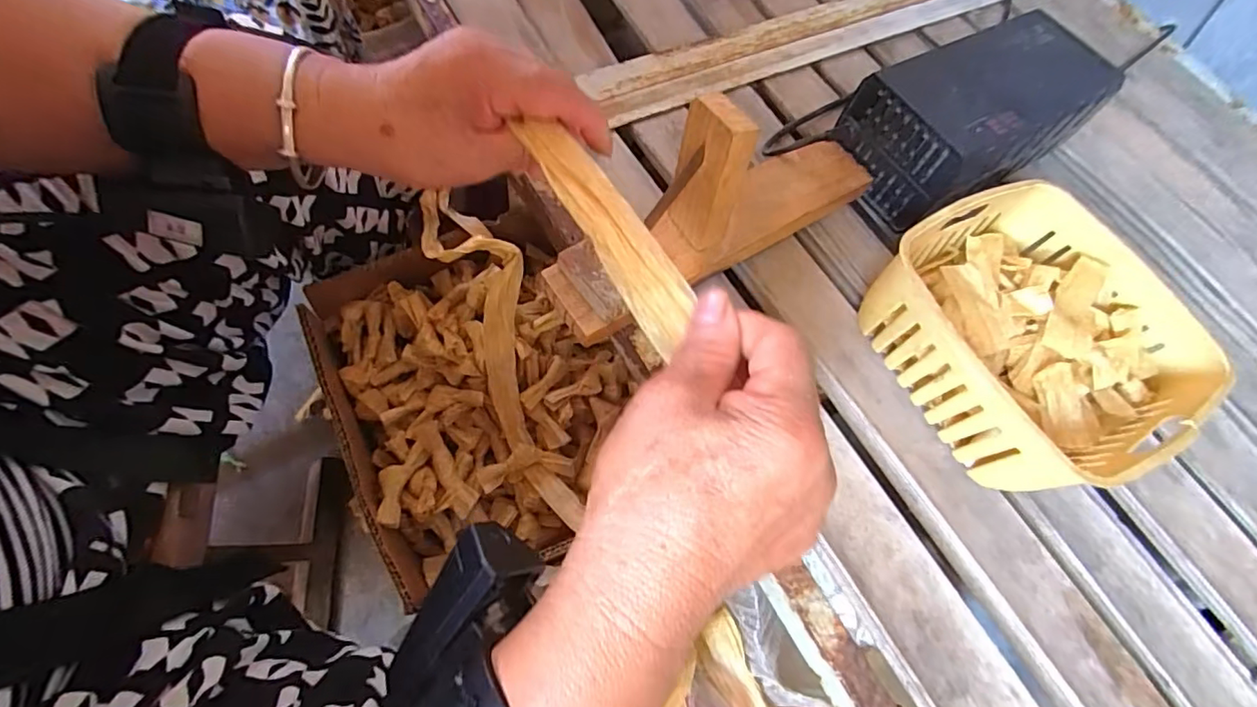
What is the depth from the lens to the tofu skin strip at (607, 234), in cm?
25.1
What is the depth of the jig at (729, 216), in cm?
37.9
